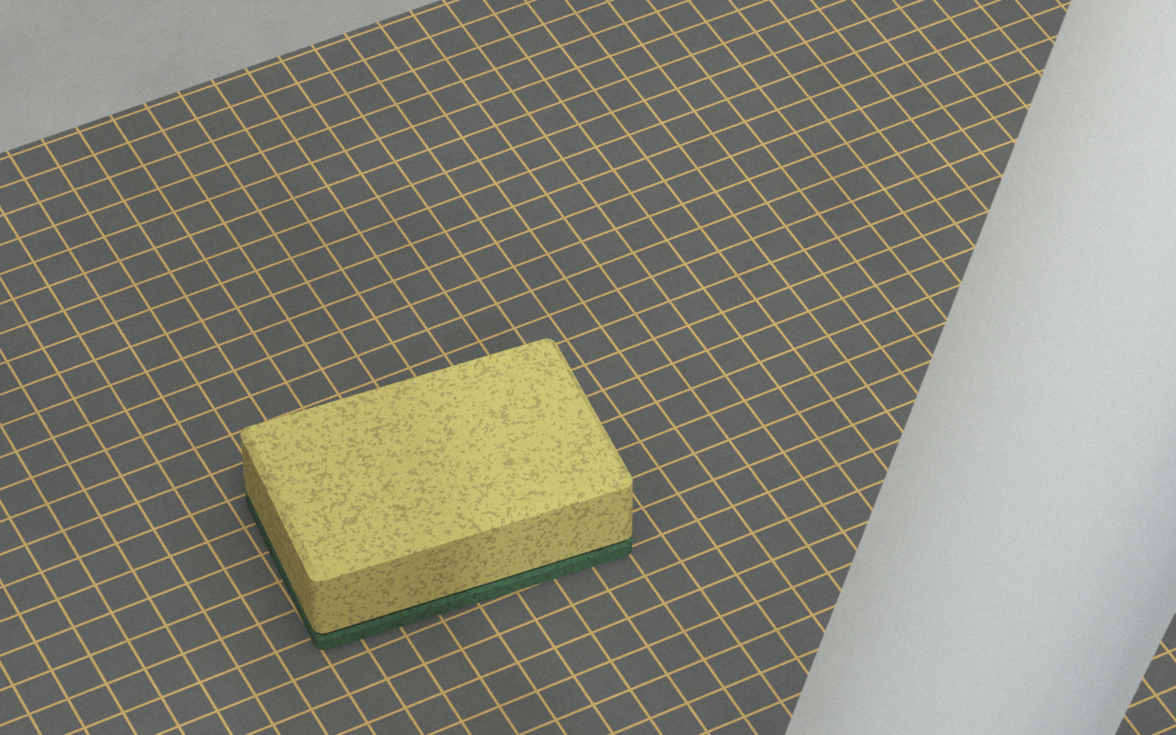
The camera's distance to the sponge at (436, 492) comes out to 1.21 meters.
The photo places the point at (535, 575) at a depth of 1.22 meters.
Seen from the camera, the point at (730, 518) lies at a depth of 1.24 meters.
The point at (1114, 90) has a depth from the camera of 0.64 meters.
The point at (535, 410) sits 1.23 meters from the camera.
